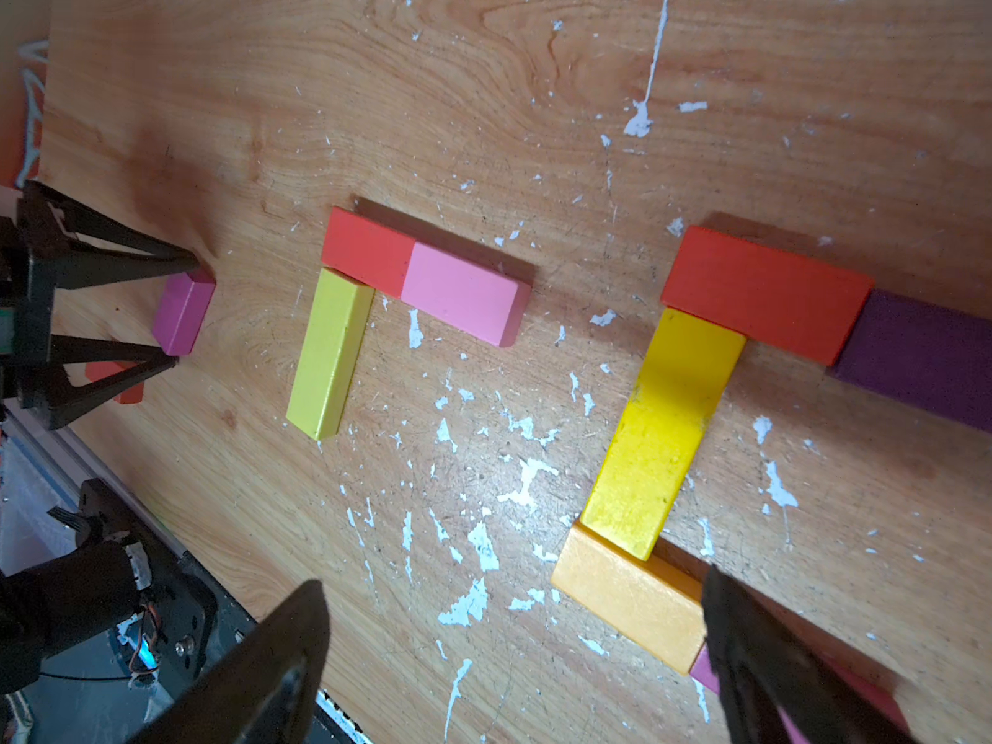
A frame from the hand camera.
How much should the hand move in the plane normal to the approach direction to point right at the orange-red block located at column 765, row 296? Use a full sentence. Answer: In gripper coordinates, pointing the fingers straight at the orange-red block located at column 765, row 296 calls for a shift of 8.5 cm right and 4.3 cm up.
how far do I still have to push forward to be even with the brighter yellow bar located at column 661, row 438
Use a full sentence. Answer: Along the gripper's pointing direction, the brighter yellow bar located at column 661, row 438 lies ahead of the fingertips by 6.9 cm.
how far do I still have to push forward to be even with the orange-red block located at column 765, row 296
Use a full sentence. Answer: Along the gripper's pointing direction, the orange-red block located at column 765, row 296 lies ahead of the fingertips by 7.6 cm.
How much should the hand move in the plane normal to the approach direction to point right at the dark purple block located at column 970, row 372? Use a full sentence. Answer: The in-plane displacement from the gripper axis to the dark purple block located at column 970, row 372 amounts to 13.3 cm right and 3.1 cm up.
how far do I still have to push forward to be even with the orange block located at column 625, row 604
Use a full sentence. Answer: Along the gripper's pointing direction, the orange block located at column 625, row 604 lies ahead of the fingertips by 4.8 cm.
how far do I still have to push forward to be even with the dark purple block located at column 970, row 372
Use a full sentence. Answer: Along the gripper's pointing direction, the dark purple block located at column 970, row 372 lies ahead of the fingertips by 4.7 cm.
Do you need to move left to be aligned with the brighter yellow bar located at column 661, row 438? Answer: no
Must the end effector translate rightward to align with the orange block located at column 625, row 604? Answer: yes
